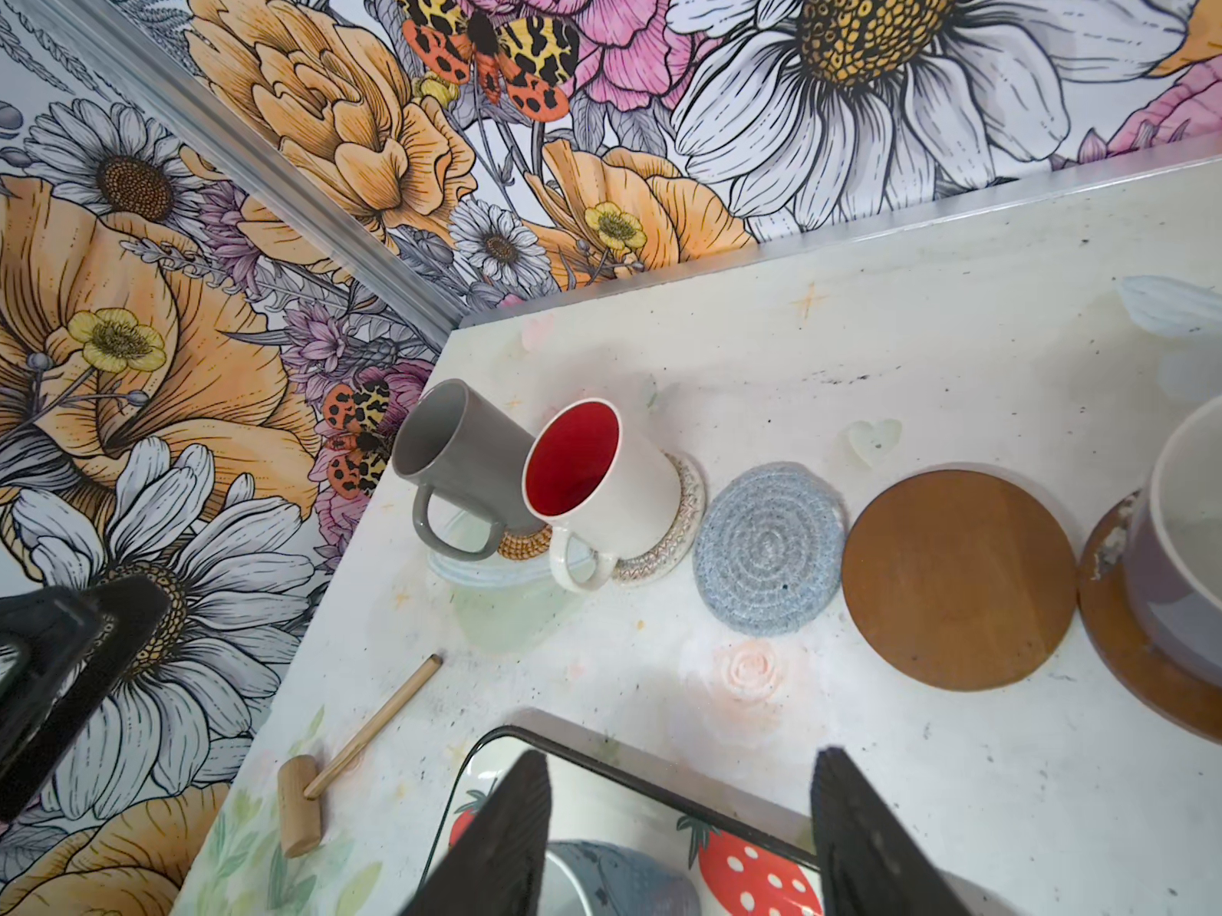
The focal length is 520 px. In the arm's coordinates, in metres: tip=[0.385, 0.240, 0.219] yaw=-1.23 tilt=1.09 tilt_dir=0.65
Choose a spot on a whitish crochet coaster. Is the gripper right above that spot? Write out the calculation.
Whitish crochet coaster: at (686, 516)
Going straight down, the gripper lands at: (890, 797)
Gap right in the picture ≈ -0.107 m
Gap up in the picture ≈ 0.167 m
Picture right, in the arm's axes = (cos(yaw), sin(yaw)) = (cos(-1.23), sin(-1.23)) = (0.334, -0.942)
Picture up, in the arm's axes = (-sin(yaw), cos(yaw)) = (0.942, 0.334)
Move = gap right × picture right + gap up × picture up = -0.107 × (0.334, -0.942) + 0.167 × (0.942, 0.334) = (0.122, 0.157) m
New position = tip + move = (0.385, 0.240) + (0.122, 0.157) = (0.507, 0.397) m
Distance to move = √(0.122² + 0.157²) = 0.199 m
Lined up (within 0.02 m)? 0.199 ≥ 0.02, so no
